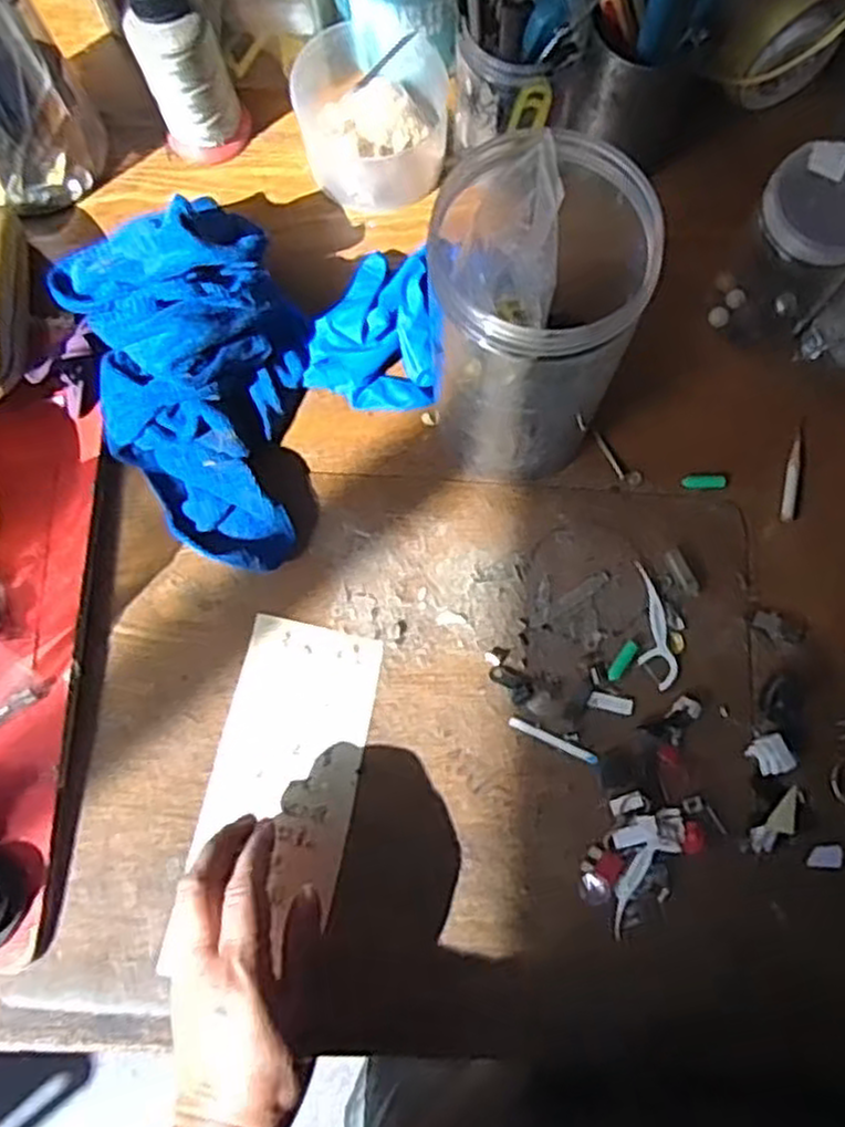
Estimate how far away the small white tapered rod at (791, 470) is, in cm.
52.3
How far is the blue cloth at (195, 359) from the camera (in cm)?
50.1
